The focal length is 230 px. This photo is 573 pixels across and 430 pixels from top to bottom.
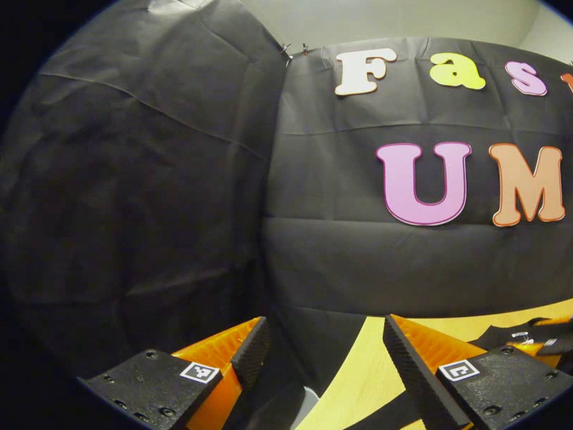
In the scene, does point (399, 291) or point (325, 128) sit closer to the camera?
point (399, 291)

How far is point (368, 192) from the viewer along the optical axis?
0.681m

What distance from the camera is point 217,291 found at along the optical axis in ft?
1.761

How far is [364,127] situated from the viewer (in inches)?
27.99

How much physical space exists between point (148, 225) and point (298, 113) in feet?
2.535

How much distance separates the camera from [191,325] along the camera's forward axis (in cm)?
42.9

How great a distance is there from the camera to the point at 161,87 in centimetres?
35.6

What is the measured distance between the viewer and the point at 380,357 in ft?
1.222

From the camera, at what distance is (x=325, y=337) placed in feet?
2.316

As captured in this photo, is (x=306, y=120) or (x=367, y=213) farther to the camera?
(x=306, y=120)

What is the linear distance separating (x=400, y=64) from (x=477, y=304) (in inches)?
42.46

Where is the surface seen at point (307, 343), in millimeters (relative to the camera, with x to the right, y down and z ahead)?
(58, 569, 744)

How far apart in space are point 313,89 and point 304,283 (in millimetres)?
910

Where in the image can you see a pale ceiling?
[412, 2]

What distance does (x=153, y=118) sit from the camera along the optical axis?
35.9 centimetres

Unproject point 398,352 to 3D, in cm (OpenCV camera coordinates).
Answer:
(6.1, 9.4, 9.7)

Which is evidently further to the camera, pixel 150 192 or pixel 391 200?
pixel 391 200

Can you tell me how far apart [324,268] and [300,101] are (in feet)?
2.556
